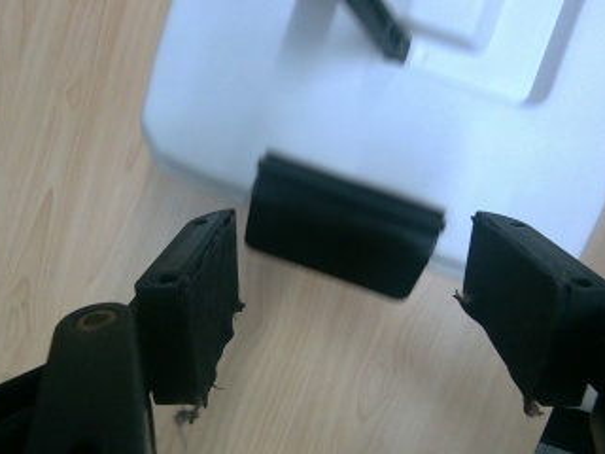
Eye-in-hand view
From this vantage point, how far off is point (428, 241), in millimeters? About 146 mm
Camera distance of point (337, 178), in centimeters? About 15 cm
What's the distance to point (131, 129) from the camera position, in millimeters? About 311 mm
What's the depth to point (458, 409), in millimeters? About 293 mm
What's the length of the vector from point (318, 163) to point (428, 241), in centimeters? About 5 cm
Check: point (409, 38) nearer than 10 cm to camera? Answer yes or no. No
